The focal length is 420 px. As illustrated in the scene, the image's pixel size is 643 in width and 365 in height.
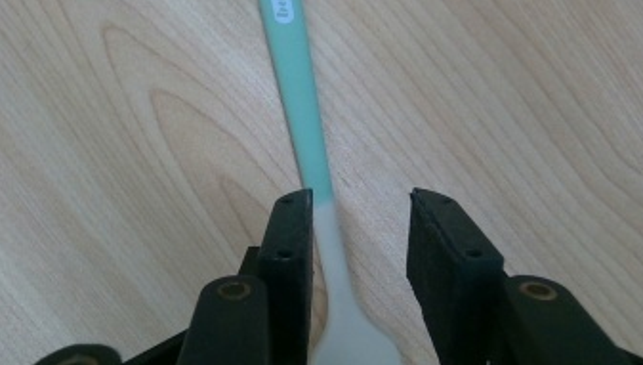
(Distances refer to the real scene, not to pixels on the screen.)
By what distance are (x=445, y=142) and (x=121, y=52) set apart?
12.1 cm

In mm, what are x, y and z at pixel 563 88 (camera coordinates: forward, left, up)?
(162, -95, 37)

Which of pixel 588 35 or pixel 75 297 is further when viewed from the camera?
pixel 588 35

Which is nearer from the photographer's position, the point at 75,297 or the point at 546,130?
the point at 75,297

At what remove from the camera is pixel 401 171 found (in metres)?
0.15

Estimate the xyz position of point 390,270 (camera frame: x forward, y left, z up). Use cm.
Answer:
(14.9, -2.5, -3.2)

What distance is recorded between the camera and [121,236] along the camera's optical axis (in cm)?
14.1

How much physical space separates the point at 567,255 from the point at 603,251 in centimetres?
1.5

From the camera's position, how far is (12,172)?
0.14m

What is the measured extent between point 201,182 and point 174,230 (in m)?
0.02

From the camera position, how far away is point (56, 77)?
0.473 feet

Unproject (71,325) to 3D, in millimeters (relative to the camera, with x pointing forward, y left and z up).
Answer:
(137, 83, -48)

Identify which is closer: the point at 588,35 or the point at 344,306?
the point at 344,306

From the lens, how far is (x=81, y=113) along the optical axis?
14.4 cm

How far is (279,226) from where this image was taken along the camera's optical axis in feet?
0.28

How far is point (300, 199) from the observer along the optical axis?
97mm

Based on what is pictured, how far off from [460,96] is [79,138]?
0.14 metres

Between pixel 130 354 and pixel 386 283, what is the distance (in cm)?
9.1

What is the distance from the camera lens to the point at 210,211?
0.14m

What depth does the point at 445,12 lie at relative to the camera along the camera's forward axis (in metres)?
0.16

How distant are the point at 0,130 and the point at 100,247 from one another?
5.1cm
